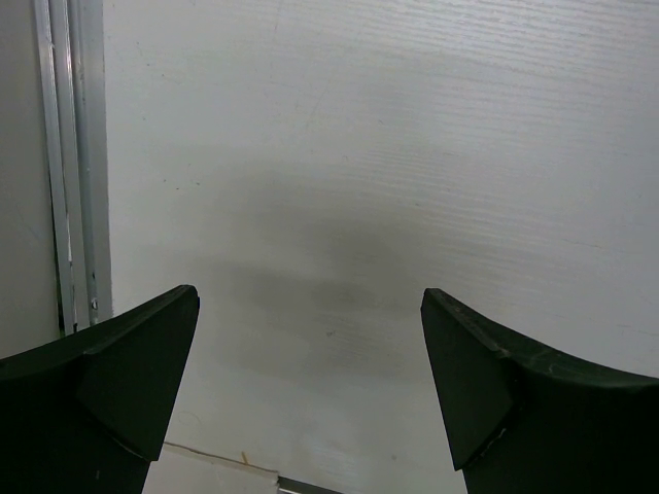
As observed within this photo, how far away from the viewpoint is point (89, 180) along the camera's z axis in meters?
0.269

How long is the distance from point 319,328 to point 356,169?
4.04 inches

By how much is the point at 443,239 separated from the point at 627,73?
112mm

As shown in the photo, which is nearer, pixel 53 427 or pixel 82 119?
pixel 53 427

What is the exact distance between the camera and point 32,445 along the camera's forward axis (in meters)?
0.068

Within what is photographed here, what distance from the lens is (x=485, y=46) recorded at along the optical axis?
0.191 meters

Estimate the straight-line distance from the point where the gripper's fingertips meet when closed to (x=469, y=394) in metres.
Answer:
0.067

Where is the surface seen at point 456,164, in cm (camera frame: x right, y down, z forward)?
(7.0, -4.5, 21.0)

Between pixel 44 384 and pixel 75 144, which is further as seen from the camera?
pixel 75 144

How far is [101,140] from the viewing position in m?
0.248

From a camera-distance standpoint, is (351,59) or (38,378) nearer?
(38,378)

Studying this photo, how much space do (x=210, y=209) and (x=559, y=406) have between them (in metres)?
0.215

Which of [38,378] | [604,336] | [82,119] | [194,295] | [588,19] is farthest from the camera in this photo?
[82,119]

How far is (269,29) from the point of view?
0.206 m

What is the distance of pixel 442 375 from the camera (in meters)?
0.124

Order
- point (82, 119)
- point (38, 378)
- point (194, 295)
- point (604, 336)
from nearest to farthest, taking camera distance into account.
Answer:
point (38, 378)
point (194, 295)
point (604, 336)
point (82, 119)

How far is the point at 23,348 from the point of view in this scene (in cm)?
33.8

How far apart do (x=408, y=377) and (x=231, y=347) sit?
0.390 ft

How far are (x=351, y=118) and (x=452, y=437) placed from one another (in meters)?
0.159

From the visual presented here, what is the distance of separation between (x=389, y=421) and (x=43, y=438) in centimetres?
23.6

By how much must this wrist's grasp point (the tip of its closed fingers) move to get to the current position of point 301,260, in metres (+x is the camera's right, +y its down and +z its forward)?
(-0.007, -0.011, 0.094)

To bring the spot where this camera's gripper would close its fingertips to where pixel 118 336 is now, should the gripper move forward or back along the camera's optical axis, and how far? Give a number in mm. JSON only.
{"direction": "back", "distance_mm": 54}

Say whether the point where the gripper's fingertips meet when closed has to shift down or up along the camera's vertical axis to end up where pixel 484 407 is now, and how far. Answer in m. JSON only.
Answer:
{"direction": "down", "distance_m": 0.019}

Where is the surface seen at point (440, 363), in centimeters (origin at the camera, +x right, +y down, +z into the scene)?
(3.7, 3.5, 12.6)

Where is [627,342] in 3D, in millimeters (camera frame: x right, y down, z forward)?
(171, 51, 224)

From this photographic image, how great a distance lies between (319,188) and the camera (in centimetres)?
22.8

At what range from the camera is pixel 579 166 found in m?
0.200
